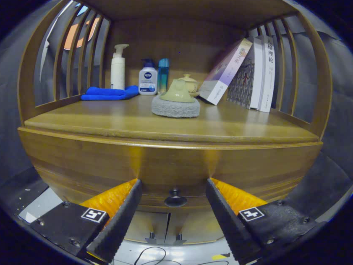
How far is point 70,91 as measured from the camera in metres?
0.243

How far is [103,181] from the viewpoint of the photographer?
0.138m

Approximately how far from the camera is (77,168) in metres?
0.130

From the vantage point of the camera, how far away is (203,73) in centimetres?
41.7

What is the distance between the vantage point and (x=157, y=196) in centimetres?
14.8

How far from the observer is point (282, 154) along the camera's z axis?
13.0 centimetres

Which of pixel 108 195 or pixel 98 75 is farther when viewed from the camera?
pixel 98 75

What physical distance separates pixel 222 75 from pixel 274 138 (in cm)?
21.8

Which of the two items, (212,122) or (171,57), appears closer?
(212,122)

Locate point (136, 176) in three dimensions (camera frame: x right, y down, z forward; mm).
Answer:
(-42, 55, 134)

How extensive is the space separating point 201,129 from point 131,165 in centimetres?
8.5

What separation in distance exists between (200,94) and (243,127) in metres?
0.249

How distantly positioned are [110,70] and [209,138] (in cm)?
46.7

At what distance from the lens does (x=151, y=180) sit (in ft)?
0.448

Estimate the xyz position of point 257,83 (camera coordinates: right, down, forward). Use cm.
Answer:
(21.1, -14.0, 27.9)

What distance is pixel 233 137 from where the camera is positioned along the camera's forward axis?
0.423 feet

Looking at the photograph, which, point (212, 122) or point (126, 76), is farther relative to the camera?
point (126, 76)
